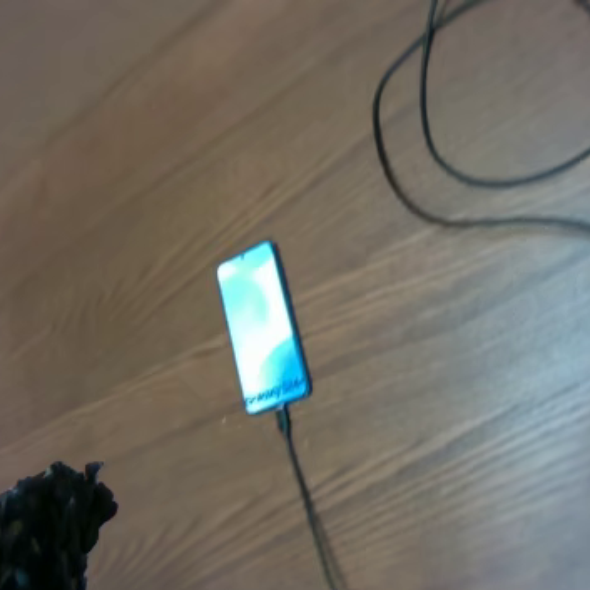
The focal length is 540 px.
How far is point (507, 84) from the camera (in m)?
0.454
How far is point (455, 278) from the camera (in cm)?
45.4
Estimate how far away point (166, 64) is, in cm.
65.4
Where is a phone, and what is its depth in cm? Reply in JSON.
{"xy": [263, 333], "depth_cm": 53.0}
